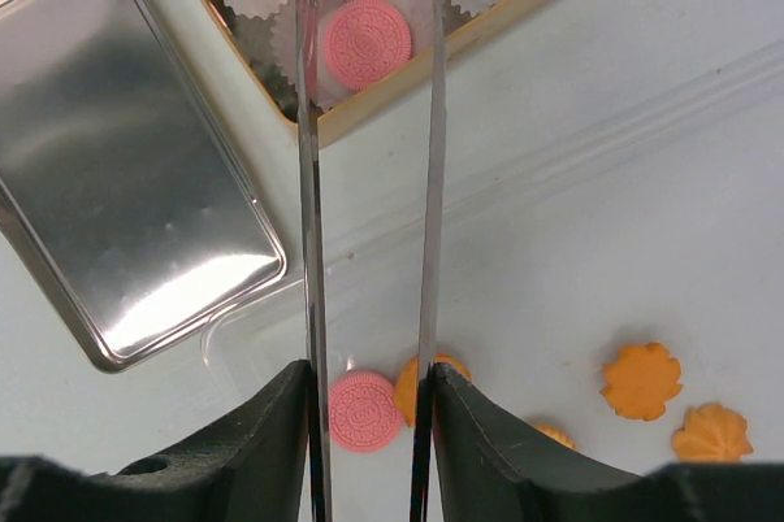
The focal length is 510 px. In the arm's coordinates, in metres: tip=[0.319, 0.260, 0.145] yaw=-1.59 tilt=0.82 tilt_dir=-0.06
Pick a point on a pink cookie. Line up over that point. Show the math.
Pink cookie: at (365, 421)
Spot straight below the gripper: (362, 330)
Gap right in the image ≈ 0.002 m
Gap up in the image ≈ -0.049 m
Image right, in the arm's axes = (cos(yaw), sin(yaw)) = (cos(-1.59), sin(-1.59)) = (-0.019, -1.000)
Image up, in the arm's axes = (-sin(yaw), cos(yaw)) = (1.000, -0.019)
Move = gap right × image right + gap up × image up = 0.002 × (-0.019, -1.000) + (-0.049) × (1.000, -0.019) = (-0.049, -0.001) m
New position = tip + move = (0.319, 0.260) + (-0.049, -0.001) = (0.270, 0.259) m
Distance to move = √((-0.049)² + (-0.001)²) = 0.049 m
Lined up already (within 0.02 m)? 0.049 ≥ 0.02, so no
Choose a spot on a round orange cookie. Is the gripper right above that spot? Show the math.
Round orange cookie: at (713, 434)
Spot straight below the gripper: (362, 330)
Gap right in the image ≈ 0.194 m
Gap up in the image ≈ -0.059 m
Image right, in the arm's axes = (cos(yaw), sin(yaw)) = (cos(-1.59), sin(-1.59)) = (-0.019, -1.000)
Image up, in the arm's axes = (-sin(yaw), cos(yaw)) = (1.000, -0.019)
Move = gap right × image right + gap up × image up = 0.194 × (-0.019, -1.000) + (-0.059) × (1.000, -0.019) = (-0.063, -0.193) m
New position = tip + move = (0.319, 0.260) + (-0.063, -0.193) = (0.256, 0.067) m
Distance to move = √((-0.063)² + (-0.193)²) = 0.203 m
Lined up (within 0.02 m)? 0.203 ≥ 0.02, so no
